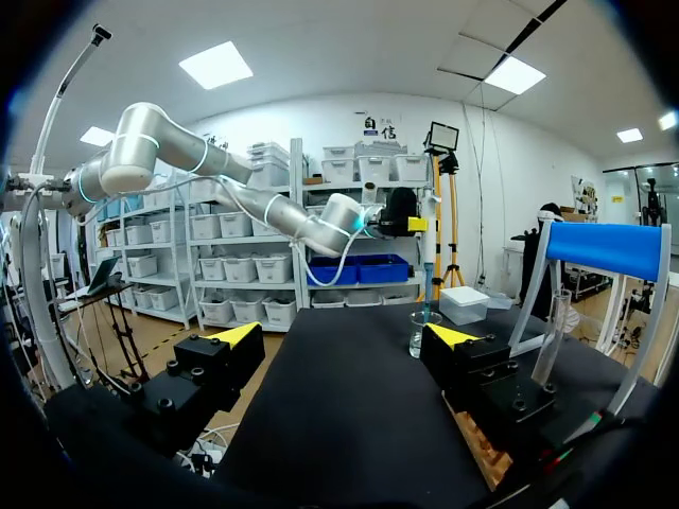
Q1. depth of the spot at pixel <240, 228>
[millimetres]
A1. 1900 mm.

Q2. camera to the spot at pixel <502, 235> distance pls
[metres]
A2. 2.339 m.

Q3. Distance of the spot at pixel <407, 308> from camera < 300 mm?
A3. No.

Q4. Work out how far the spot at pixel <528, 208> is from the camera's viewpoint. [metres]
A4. 2.300 m.

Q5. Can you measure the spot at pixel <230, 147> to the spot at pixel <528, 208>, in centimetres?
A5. 402.5 cm.

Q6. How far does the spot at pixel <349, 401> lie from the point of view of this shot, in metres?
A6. 0.286 m.

